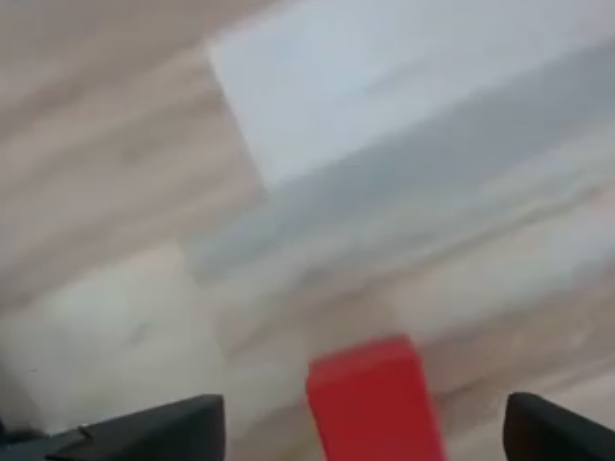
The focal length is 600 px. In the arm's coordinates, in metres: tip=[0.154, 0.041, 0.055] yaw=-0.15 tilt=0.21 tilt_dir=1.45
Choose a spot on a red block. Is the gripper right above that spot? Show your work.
Red block: at (368, 393)
Where the gripper would land: (351, 364)
Offset right in the image ≈ 0.004 m
Offset up in the image ≈ -0.007 m
Image right, in the arm's axes = (cos(yaw), sin(yaw)) = (cos(-0.15), sin(-0.15)) = (0.989, -0.149)
Image up, in the arm's axes = (-sin(yaw), cos(yaw)) = (0.149, 0.989)
Move = offset right * image right + offset up * image up = 0.004 * (0.989, -0.149) + (-0.007) * (0.149, 0.989) = (0.003, -0.008) m
Goal = tip + move = (0.154, 0.041) + (0.003, -0.008) = (0.157, 0.033) m
Distance to move = sqrt(0.003^2 + (-0.008)^2) = 0.009 m
Lined up (within 0.02 m)? 0.009 < 0.02, so yes
